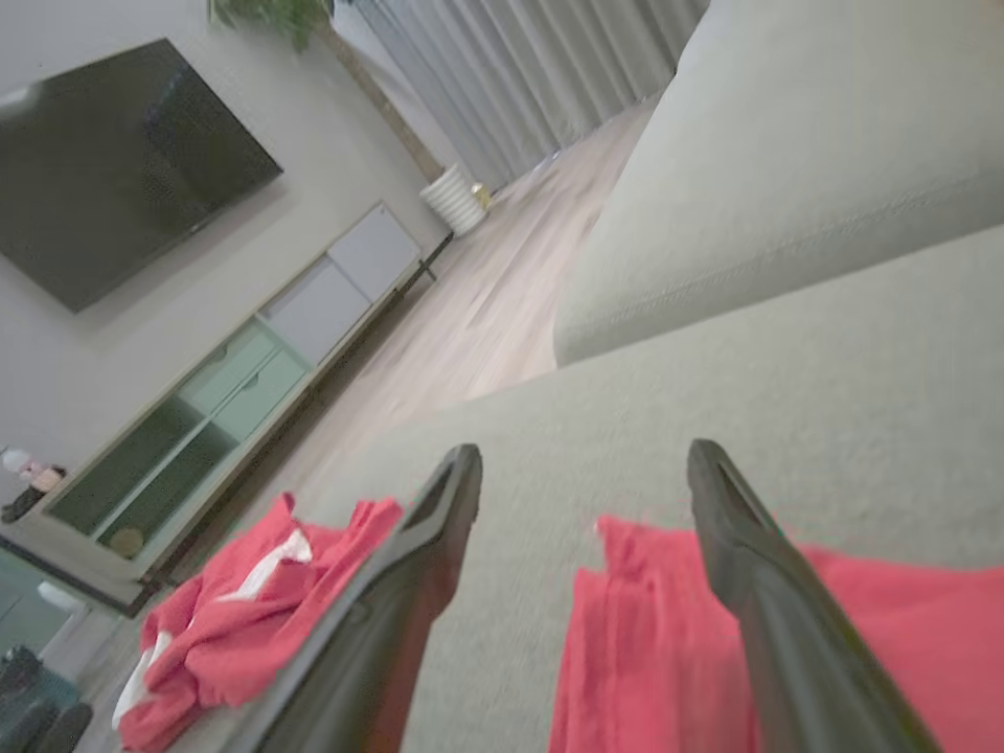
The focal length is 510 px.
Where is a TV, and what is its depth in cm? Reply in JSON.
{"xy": [76, 168], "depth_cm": 192.0}
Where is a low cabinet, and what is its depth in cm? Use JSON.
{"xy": [253, 388], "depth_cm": 205.2}
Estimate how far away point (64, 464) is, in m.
1.800
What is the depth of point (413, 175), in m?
3.437
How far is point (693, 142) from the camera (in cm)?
66.7
